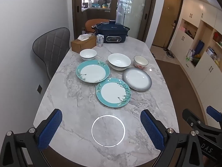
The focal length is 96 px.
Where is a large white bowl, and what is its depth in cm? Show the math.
Position in the image: (119, 61)
Edge pixels: (108, 56), (128, 66)
Size in pixels = sqrt((128 - 108)^2 + (66 - 56)^2) = 22 px
Real size ≈ 16.3 cm
Depth = focal length * real size / size in pixels = 96 * 16.3 / 22 = 71.1 cm
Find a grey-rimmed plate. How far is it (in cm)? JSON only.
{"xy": [137, 79], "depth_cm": 61.0}
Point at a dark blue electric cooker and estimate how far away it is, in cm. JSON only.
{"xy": [111, 31], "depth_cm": 79.0}
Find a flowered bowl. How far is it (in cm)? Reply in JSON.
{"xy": [140, 62], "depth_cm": 69.4}
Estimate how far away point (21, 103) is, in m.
0.722
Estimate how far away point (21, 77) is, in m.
0.711
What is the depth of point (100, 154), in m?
0.333
